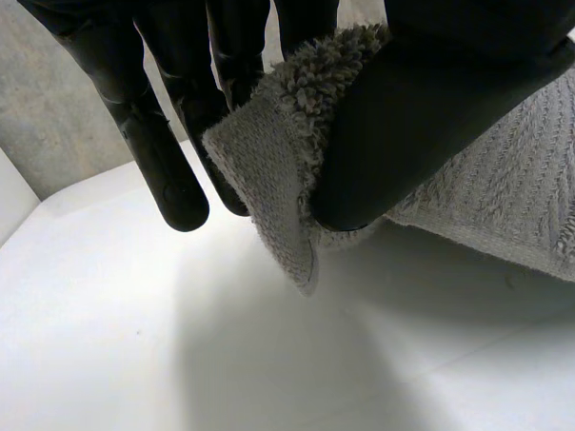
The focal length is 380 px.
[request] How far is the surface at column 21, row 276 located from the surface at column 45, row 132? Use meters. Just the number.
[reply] 0.303
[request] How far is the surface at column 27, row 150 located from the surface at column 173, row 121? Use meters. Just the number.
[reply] 0.225
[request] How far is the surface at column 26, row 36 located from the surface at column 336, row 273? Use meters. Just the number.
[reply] 0.564
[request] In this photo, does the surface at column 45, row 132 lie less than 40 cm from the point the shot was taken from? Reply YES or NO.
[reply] NO
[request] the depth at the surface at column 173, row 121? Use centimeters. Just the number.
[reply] 60.0
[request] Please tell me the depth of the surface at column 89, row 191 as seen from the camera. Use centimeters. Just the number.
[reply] 53.7
